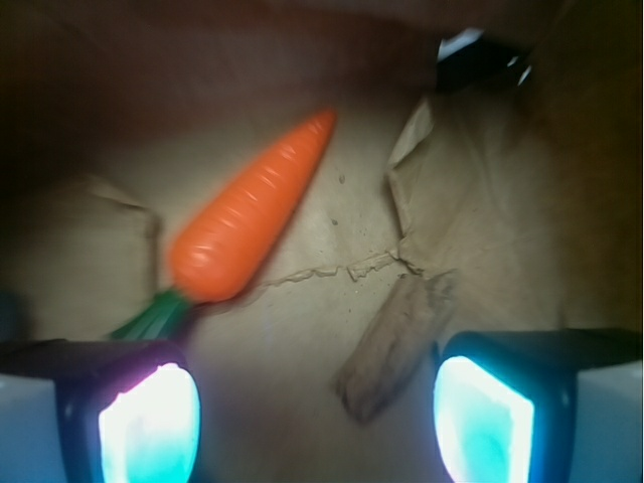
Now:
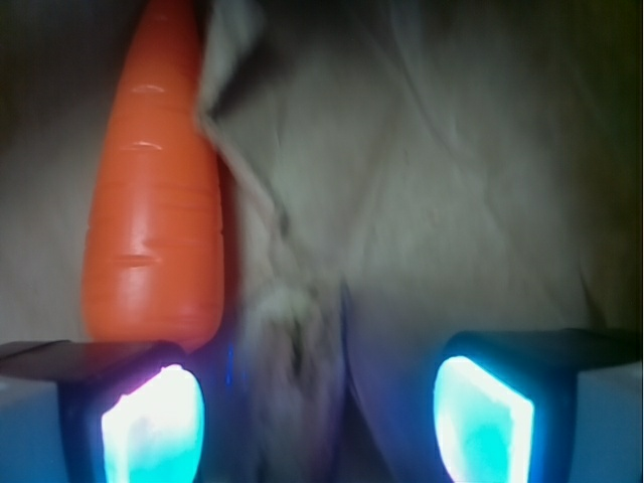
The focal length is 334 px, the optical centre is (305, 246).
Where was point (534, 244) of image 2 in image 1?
[534, 276]
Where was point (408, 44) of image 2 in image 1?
[490, 149]
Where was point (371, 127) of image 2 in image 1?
[461, 189]
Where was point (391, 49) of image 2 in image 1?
[481, 149]
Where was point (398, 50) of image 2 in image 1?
[484, 151]
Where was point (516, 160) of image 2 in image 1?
[534, 227]
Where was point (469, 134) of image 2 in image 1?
[512, 206]
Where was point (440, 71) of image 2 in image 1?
[504, 169]
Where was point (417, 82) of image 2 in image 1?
[490, 170]
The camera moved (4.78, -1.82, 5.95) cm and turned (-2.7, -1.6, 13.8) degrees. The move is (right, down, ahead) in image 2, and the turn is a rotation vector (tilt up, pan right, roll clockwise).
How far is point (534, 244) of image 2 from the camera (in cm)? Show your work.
Match in image 1: (534, 276)
Lens distortion: too large to triangulate
Estimated depth ≈ 8.2 cm
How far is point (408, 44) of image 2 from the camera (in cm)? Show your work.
Match in image 1: (490, 149)
Lens distortion: too large to triangulate
Estimated depth ≈ 8.2 cm
